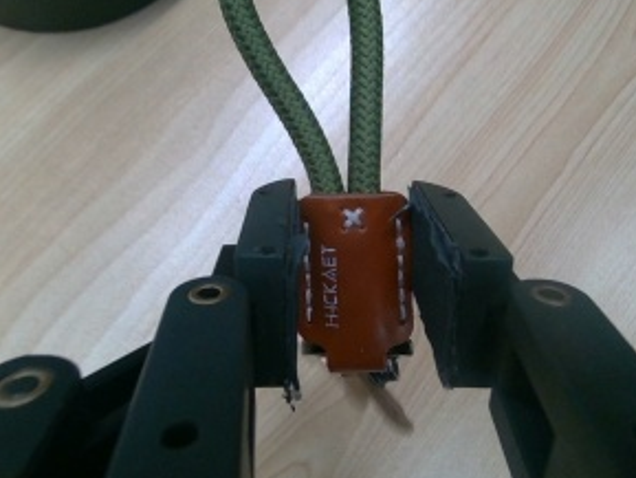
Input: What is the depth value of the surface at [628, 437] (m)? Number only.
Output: 0.051
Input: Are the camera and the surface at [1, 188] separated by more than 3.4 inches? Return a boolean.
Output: true
